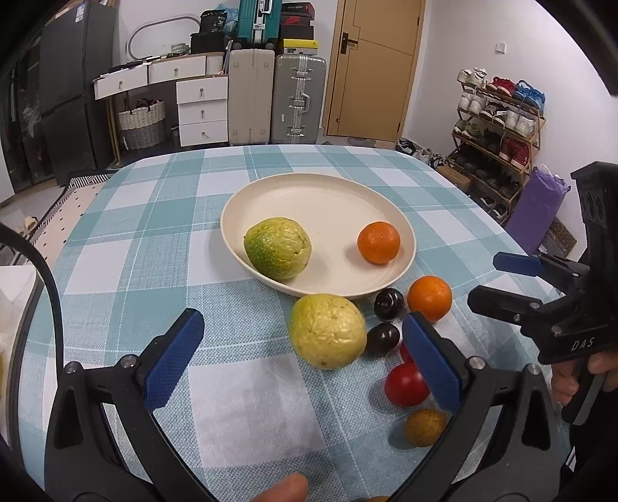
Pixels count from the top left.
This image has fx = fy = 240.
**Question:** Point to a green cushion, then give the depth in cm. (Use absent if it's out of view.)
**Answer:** absent

**Question:** Where in the image do you see a red tomato, and how far from the camera (in cm)? (Use absent if it's out of view.)
**Answer:** x=406, y=384, 13.4 cm

**Question:** Find a yellow fruit. Give the pixel, then the depth in cm. (Use absent if it's out of view.)
**Answer:** x=328, y=336, 14.2 cm

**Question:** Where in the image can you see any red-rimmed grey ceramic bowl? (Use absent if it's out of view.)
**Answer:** absent

